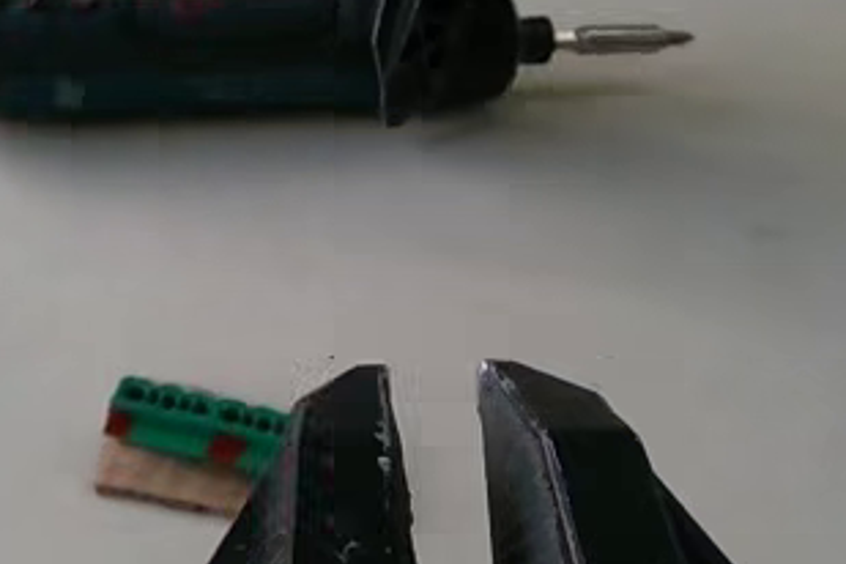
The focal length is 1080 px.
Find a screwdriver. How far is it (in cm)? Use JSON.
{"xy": [69, 53], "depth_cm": 30.0}
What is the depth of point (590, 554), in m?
0.068
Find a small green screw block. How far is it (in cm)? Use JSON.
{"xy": [160, 417], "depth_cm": 22.3}
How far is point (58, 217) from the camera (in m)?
0.291
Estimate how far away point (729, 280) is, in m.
0.290
